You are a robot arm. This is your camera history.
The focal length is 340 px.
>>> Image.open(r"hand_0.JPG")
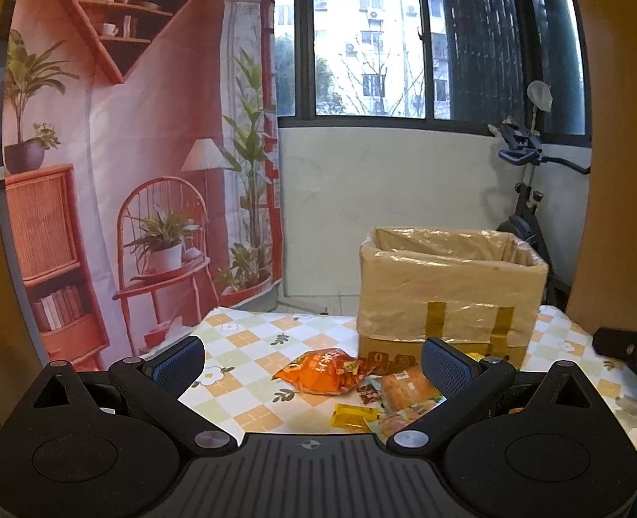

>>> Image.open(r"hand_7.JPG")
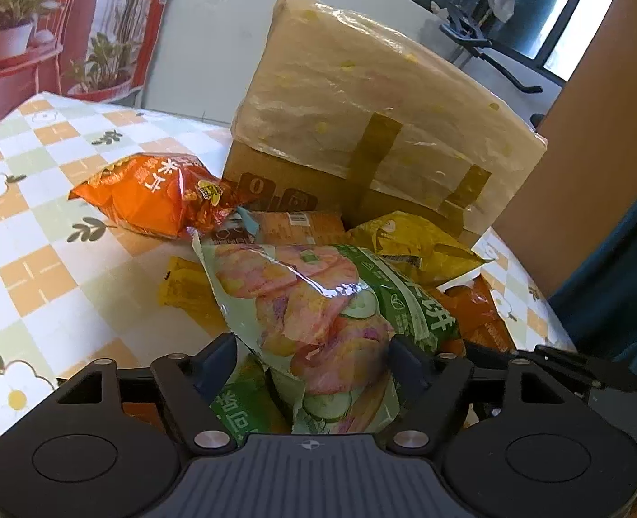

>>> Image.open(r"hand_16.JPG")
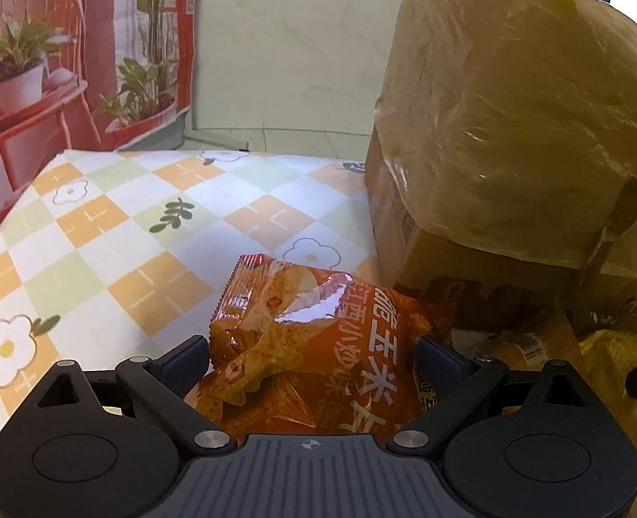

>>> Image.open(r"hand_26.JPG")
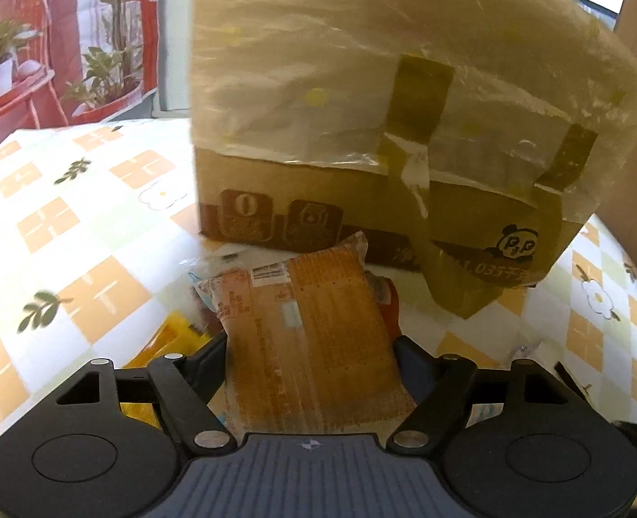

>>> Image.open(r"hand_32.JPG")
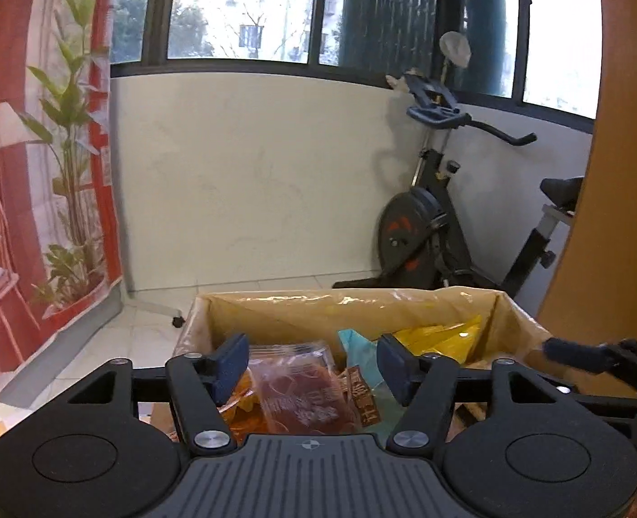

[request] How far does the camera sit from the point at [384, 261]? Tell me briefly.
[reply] Looks like 1.600 meters.
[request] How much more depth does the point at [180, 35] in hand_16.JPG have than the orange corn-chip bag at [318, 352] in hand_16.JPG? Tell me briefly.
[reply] The point at [180, 35] in hand_16.JPG is 0.798 meters farther back.
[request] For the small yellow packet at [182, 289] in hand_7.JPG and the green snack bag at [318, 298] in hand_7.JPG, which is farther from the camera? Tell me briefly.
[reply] Farther: the small yellow packet
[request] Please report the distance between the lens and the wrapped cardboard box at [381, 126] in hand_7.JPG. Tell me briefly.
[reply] Roughly 0.213 meters.
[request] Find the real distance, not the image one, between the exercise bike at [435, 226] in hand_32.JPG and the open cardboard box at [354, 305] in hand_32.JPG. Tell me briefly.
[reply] Just about 1.049 meters.
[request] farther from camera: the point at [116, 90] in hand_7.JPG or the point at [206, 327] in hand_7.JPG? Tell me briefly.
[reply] Looks like the point at [116, 90] in hand_7.JPG.
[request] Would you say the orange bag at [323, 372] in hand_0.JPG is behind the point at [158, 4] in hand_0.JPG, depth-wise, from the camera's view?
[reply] nope
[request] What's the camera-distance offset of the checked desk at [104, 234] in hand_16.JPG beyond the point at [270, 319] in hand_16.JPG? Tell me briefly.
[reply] That's about 0.107 meters.
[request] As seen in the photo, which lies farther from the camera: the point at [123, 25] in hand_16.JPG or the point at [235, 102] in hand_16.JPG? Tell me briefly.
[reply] The point at [235, 102] in hand_16.JPG lies farther out.
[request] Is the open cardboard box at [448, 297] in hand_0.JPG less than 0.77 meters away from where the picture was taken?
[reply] yep
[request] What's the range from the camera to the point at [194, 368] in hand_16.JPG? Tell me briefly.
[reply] Looks like 0.114 meters.
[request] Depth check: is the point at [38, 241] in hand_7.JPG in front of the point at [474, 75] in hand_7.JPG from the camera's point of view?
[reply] yep
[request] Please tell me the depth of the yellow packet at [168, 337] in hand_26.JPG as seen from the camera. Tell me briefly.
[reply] About 0.180 meters.
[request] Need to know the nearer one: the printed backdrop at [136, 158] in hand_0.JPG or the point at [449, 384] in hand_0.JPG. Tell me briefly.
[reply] Looks like the point at [449, 384] in hand_0.JPG.
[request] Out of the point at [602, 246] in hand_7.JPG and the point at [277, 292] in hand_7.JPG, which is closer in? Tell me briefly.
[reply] It's the point at [277, 292] in hand_7.JPG.
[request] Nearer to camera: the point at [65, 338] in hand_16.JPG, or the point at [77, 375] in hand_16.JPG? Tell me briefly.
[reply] The point at [77, 375] in hand_16.JPG sits closer.
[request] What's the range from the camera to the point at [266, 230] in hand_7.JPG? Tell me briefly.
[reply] Maybe 0.216 meters.
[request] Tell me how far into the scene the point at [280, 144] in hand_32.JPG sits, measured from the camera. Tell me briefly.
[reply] The depth is 1.430 meters.
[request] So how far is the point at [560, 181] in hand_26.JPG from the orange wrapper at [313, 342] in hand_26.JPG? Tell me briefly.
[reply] Around 0.189 meters.
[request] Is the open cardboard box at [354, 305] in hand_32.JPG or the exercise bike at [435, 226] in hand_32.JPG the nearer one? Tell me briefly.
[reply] The open cardboard box sits closer.
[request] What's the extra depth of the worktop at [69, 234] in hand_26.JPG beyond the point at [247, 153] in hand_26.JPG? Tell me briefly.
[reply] It's 0.038 meters deeper.
